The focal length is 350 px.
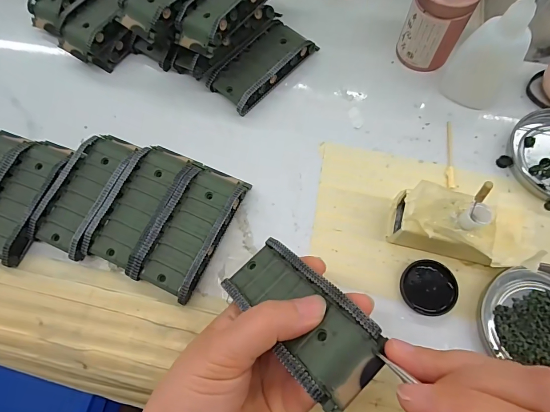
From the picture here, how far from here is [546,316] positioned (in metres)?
0.220

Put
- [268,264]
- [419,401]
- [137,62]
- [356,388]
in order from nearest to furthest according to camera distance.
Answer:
[419,401] < [356,388] < [268,264] < [137,62]

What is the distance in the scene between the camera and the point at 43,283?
247 millimetres

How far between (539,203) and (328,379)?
212mm

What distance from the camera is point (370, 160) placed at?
271 millimetres

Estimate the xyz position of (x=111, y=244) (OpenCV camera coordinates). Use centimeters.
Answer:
(-11.6, 2.7, 24.7)

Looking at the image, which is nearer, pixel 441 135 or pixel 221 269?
pixel 221 269

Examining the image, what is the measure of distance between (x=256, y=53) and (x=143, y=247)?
0.187m

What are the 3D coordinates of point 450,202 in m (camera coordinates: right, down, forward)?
(0.113, -0.002, 0.222)

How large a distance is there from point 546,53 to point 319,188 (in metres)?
0.226

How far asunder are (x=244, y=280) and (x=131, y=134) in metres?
0.170

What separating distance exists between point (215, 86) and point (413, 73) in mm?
170

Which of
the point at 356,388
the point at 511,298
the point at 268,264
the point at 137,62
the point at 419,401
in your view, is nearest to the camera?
the point at 419,401

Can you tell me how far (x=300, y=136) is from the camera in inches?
11.12

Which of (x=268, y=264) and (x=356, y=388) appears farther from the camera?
(x=268, y=264)

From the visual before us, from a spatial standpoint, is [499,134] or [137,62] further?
[137,62]

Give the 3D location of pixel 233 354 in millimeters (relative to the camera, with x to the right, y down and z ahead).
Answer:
(-19, 67, 156)

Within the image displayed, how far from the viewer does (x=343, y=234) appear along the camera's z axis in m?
0.252

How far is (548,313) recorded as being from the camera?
221mm

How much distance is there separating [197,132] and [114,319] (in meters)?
0.156

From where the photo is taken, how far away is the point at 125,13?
279mm

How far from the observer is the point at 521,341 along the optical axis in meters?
0.215

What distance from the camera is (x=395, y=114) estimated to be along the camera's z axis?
0.284 metres
